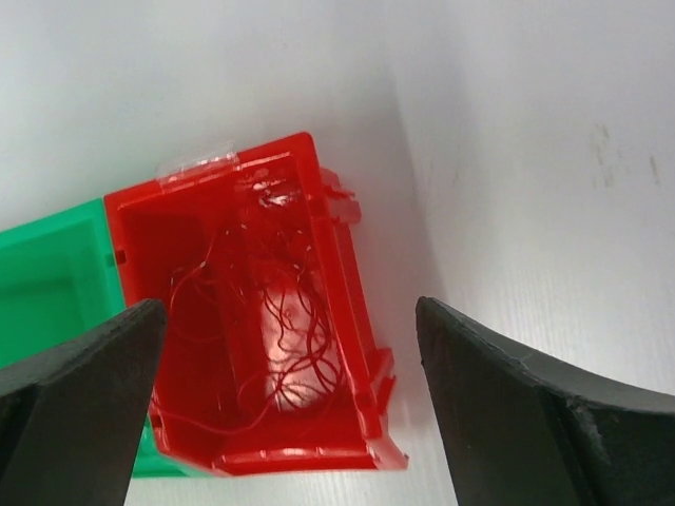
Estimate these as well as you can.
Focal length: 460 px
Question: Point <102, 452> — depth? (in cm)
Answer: 9.7cm

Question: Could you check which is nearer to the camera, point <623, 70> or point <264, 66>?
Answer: point <623, 70>

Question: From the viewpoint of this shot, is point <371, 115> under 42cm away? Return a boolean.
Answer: true

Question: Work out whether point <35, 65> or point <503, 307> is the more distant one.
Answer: point <35, 65>

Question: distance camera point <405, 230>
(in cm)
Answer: 27.3cm

